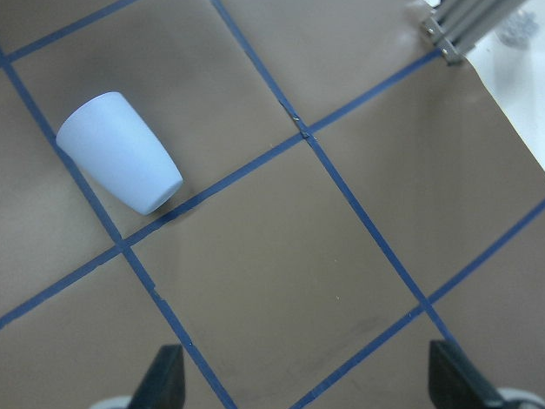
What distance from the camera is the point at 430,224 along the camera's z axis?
0.480 metres

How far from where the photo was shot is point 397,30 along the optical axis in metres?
0.516

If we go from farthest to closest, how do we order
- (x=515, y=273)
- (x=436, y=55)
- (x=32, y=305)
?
(x=436, y=55) > (x=515, y=273) > (x=32, y=305)

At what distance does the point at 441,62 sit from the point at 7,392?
2.009 feet

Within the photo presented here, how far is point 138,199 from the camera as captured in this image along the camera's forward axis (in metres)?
0.385

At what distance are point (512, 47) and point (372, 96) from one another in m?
0.231

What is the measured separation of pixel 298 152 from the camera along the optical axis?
47.0 centimetres

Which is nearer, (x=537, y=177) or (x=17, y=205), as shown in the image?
(x=17, y=205)

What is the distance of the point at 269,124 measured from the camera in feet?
1.542

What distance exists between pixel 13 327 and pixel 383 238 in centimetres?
40.0

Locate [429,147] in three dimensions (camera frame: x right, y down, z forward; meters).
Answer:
(0.193, -0.070, 0.496)

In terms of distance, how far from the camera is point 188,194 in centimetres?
44.4

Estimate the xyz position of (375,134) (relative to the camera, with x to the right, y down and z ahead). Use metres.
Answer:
(0.125, -0.085, 0.488)

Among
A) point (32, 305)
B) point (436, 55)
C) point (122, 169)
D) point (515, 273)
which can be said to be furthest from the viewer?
point (436, 55)

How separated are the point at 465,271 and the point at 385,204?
4.88 inches

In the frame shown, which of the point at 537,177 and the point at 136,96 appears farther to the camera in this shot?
the point at 537,177

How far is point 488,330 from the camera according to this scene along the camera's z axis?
0.469m

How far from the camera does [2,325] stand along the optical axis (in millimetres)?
395

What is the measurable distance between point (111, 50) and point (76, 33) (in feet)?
0.142

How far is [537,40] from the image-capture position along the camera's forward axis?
56.1cm

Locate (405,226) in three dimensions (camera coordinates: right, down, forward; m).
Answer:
(0.157, 0.026, 0.475)

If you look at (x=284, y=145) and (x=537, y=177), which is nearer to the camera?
(x=284, y=145)

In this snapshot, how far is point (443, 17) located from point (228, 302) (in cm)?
43.1
